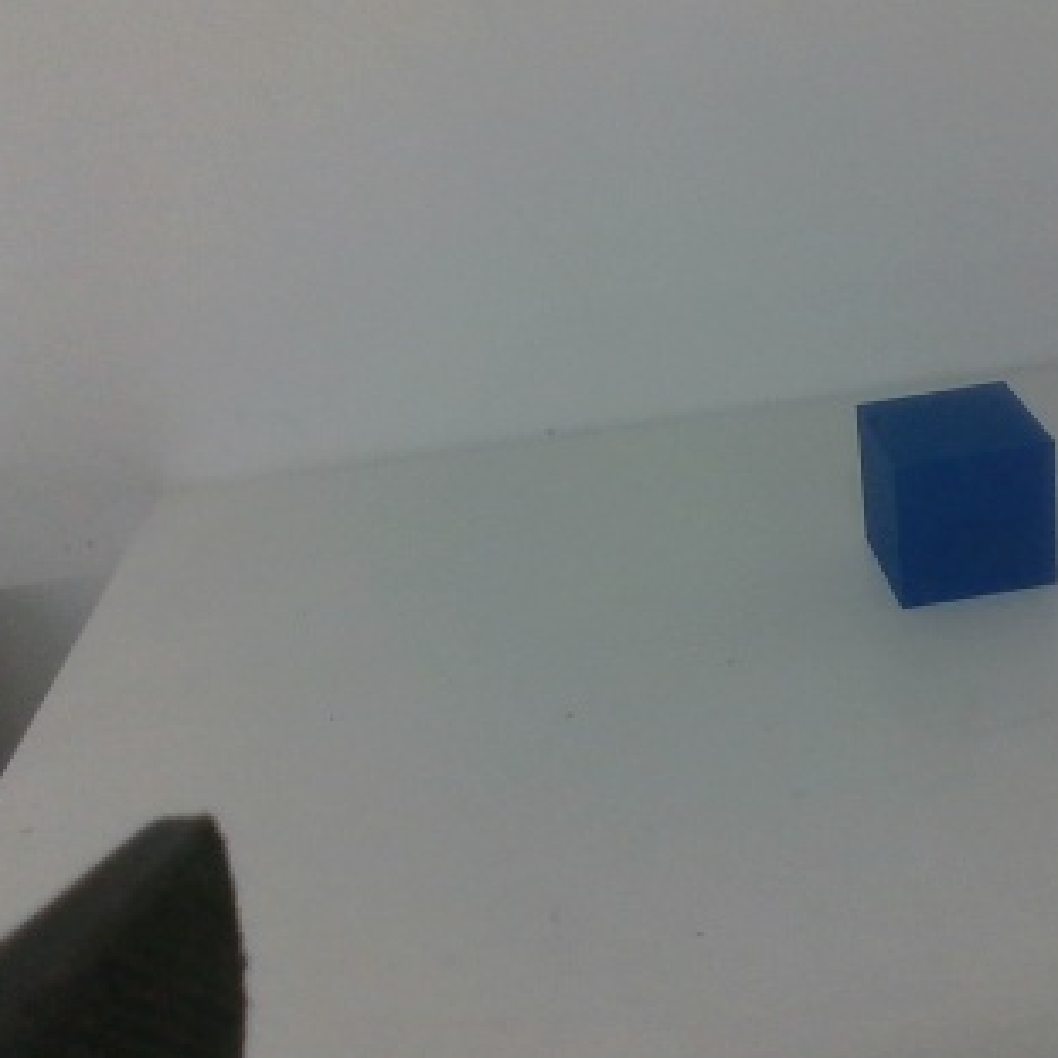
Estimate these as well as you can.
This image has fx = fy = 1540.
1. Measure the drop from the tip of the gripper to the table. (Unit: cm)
around 17.9 centimetres
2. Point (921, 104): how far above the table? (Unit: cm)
around 11.7 centimetres
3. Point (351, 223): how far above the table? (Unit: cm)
around 10.5 centimetres
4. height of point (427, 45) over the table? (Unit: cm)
around 16.8 centimetres
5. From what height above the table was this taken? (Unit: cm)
around 25.8 centimetres
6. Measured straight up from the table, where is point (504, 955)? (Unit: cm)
around 0.0 centimetres
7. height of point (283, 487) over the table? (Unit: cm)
around 0.0 centimetres
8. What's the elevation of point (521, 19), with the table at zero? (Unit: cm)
around 17.2 centimetres
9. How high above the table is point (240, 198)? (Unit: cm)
around 12.2 centimetres
